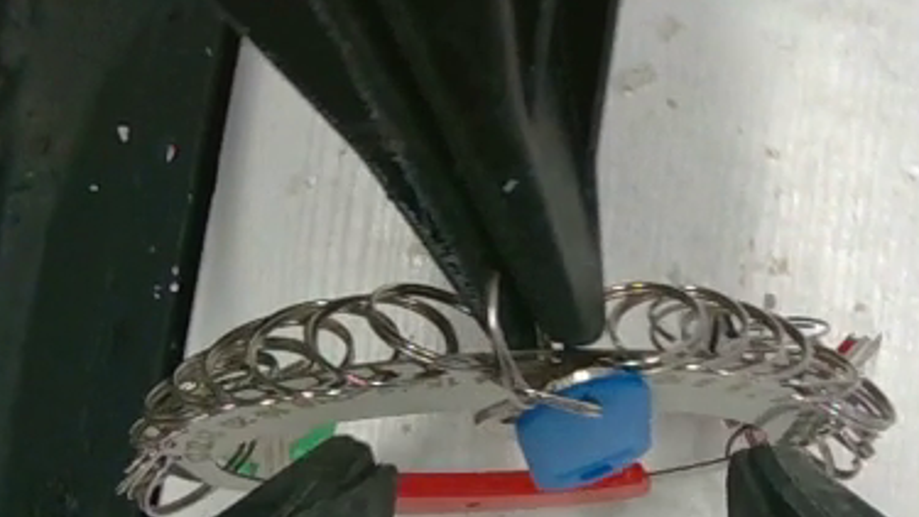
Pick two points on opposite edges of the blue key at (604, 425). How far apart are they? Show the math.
Real size ≈ 2.1 cm
Edge pixels: (525, 456), (651, 408)
Size in the image = √((651 - 525)² + (456 - 408)²) = 135 px
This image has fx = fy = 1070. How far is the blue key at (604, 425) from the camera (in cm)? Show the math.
Distance from the camera = focal length · real size / size in the image = 1070 · 2.1 / 135 = 16.6 cm
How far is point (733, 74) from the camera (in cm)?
28.4
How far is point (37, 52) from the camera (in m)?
0.291
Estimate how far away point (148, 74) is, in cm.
29.0
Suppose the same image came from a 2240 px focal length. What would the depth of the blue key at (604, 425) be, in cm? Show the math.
Distance from the camera = focal length · real size / size in the image = 2240 · 2.1 / 135 = 34.8 cm
